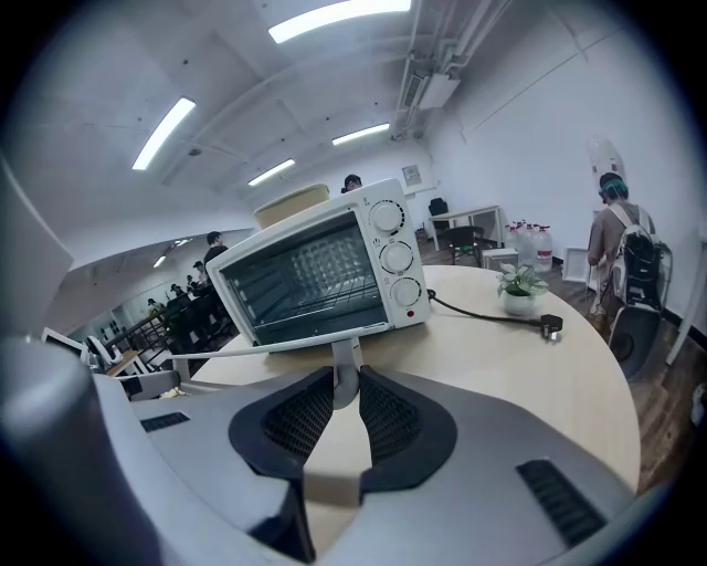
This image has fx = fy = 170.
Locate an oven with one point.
[322, 271]

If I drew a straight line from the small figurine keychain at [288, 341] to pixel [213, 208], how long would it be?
No small figurine keychain in this image.

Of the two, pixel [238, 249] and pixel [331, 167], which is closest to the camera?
Pixel [238, 249].

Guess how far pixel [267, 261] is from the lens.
About 0.47 meters.

